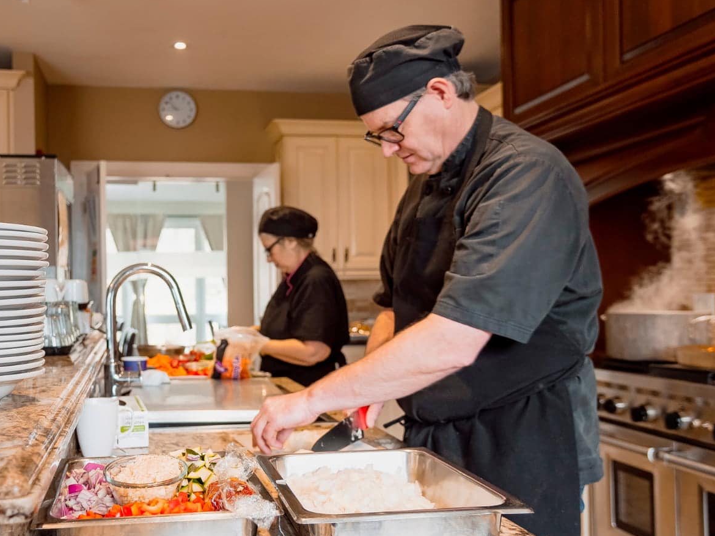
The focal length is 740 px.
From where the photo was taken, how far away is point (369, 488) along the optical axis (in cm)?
108

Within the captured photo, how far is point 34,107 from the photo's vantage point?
190 inches

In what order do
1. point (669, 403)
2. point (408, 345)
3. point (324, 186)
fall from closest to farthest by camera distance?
point (408, 345) < point (669, 403) < point (324, 186)

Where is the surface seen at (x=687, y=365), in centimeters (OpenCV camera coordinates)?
(102, 30, 229)

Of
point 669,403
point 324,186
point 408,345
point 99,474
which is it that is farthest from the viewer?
point 324,186

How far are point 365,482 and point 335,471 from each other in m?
0.10

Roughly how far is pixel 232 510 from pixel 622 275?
234cm

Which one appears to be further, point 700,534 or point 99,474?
point 700,534

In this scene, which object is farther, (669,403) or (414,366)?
(669,403)

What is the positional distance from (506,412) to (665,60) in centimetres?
117

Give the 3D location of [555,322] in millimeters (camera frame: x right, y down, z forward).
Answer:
(392, 107, 1464)

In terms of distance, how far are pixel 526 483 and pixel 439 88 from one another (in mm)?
805

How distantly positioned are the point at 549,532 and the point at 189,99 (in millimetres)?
4913

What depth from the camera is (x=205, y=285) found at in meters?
9.34

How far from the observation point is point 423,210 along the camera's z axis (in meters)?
1.68

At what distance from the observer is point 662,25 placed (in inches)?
82.0

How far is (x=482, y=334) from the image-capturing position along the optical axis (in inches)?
51.1

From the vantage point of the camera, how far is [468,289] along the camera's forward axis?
1285mm

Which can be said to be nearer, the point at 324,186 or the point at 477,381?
the point at 477,381

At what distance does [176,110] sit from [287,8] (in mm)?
1915

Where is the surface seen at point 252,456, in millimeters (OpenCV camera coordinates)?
(-179, 319, 1255)

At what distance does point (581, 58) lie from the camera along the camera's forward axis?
245 cm

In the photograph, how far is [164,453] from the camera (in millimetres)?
1537
